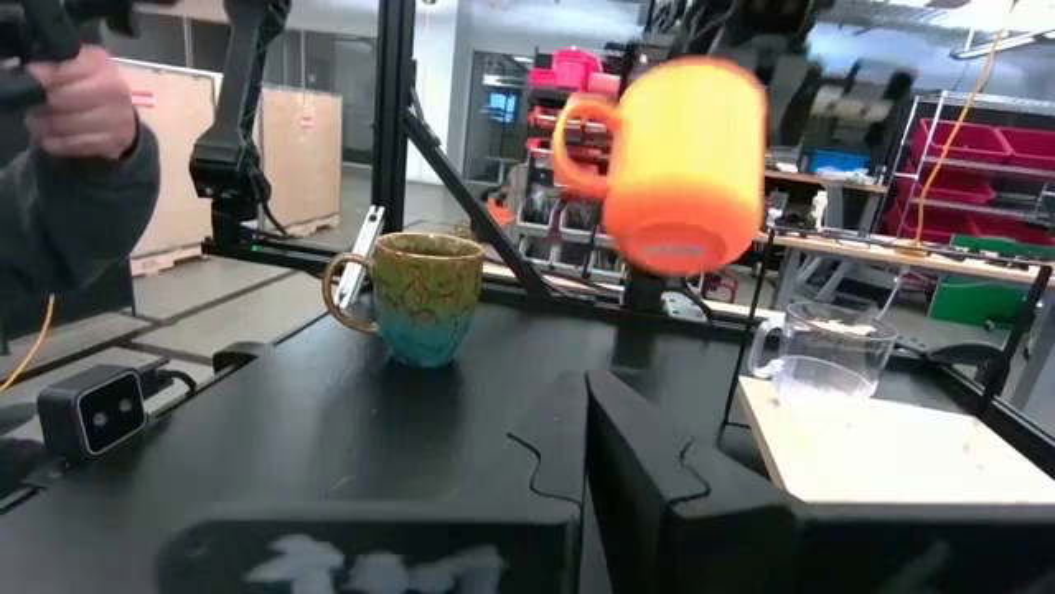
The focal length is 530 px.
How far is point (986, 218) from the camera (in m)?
3.520
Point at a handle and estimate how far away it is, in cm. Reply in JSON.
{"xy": [346, 258], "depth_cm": 48.6}
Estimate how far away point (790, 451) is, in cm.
36.0
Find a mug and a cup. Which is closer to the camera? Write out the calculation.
Mug: pixel (679, 188), depth ≈ 26.8 cm
Cup: pixel (422, 266), depth ≈ 45.9 cm
Comparison: 26.8 < 45.9
Closer: mug
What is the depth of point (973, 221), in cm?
354.4
